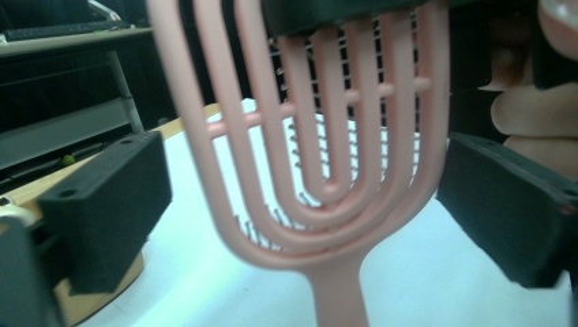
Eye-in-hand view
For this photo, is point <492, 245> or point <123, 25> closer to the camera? point <492, 245>
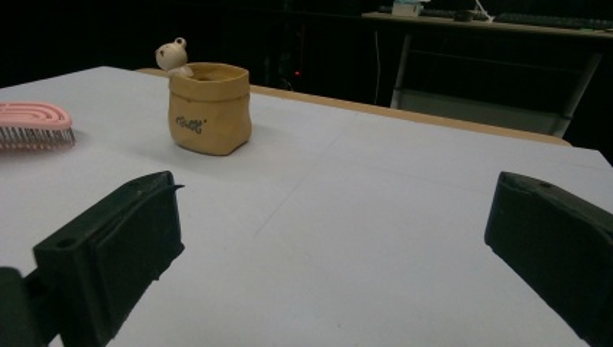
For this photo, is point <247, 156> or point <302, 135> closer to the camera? point <247, 156>
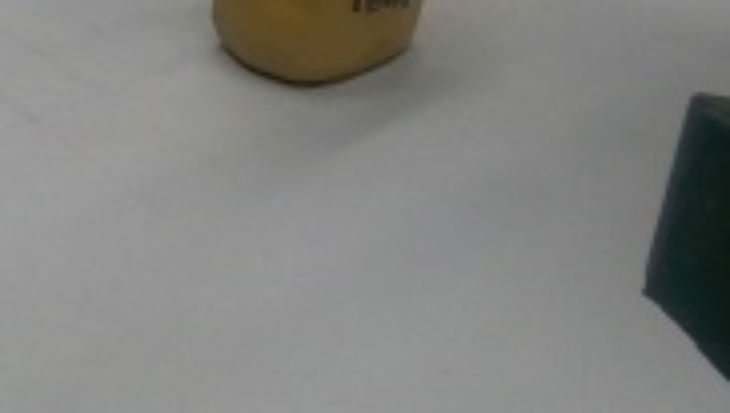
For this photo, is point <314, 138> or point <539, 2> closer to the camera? point <314, 138>
